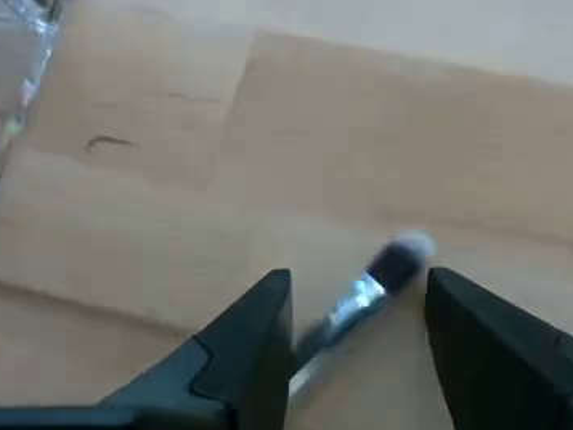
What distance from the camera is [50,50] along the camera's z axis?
0.137 m

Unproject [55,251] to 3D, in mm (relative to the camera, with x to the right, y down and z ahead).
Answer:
(-54, 8, 125)

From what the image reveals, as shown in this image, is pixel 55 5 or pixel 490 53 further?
pixel 55 5

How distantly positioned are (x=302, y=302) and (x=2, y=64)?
0.324 ft

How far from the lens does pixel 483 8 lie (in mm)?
119

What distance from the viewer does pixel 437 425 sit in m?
0.103

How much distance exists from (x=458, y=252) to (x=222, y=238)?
0.170ft

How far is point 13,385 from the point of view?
0.120 metres

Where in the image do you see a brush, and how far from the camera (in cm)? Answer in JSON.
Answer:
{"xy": [371, 294], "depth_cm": 10.8}

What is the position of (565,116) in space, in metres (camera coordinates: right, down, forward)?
(0.062, -0.022, 0.111)

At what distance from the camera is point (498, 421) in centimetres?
7.4

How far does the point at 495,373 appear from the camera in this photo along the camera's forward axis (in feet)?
0.245

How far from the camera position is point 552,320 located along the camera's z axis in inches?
4.07

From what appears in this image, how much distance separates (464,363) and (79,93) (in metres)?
0.109

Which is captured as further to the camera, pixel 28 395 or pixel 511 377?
pixel 28 395

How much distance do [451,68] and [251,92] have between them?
1.85 inches

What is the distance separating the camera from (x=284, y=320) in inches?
3.60

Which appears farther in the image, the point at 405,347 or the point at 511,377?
the point at 405,347
